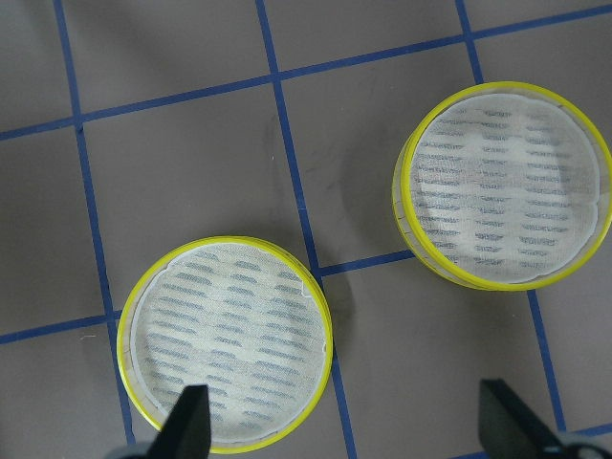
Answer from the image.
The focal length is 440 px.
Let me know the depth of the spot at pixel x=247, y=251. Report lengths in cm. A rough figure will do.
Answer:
47 cm
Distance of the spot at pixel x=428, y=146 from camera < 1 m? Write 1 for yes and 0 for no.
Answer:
1
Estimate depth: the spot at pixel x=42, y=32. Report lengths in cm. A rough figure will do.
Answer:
54 cm
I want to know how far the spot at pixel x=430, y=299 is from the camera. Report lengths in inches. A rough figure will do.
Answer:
20 in
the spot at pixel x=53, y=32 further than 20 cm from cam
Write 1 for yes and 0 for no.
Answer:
1
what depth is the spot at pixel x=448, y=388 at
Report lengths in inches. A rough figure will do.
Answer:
20 in
